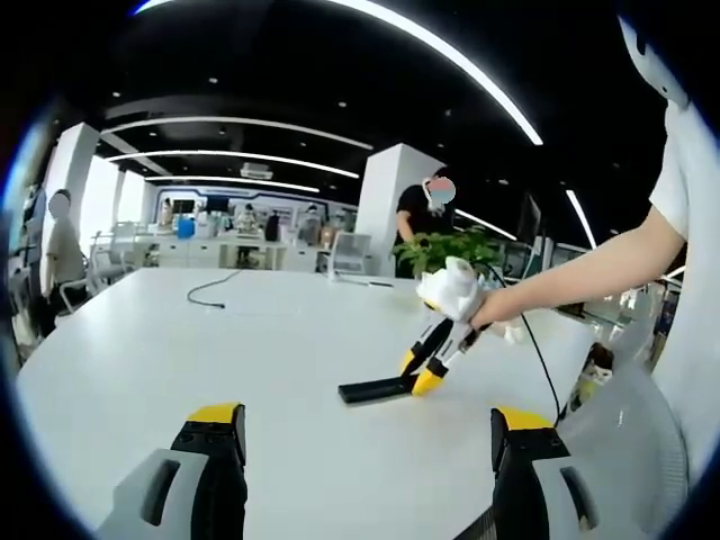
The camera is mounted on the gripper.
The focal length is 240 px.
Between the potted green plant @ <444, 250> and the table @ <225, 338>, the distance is 70 cm.
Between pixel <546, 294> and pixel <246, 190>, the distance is 553 cm.
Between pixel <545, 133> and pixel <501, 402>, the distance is 289 cm.
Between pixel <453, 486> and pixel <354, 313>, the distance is 54 cm.
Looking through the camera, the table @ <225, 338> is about 39 cm away.
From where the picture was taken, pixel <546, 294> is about 25 cm away.
